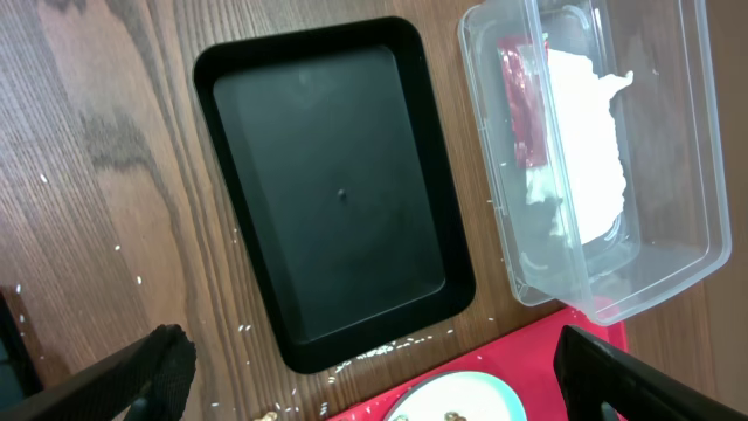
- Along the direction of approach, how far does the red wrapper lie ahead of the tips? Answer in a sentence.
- The red wrapper lies ahead of the gripper tips, along the gripper axis, by 12.6 inches.
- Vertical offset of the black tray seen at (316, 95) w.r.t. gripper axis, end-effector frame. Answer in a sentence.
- The vertical component of the black tray's offset from the gripper axis, in the wrist image, is 0.6 inches up.
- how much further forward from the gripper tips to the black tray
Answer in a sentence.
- Along the tool axis, the black tray sits beyond the tool tip by 11.1 inches.
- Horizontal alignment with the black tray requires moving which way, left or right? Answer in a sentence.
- To grasp the black tray, the jaws have to slide left.
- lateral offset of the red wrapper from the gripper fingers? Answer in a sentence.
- To line the gripper up with the red wrapper, it needs to move 6.3 inches right.
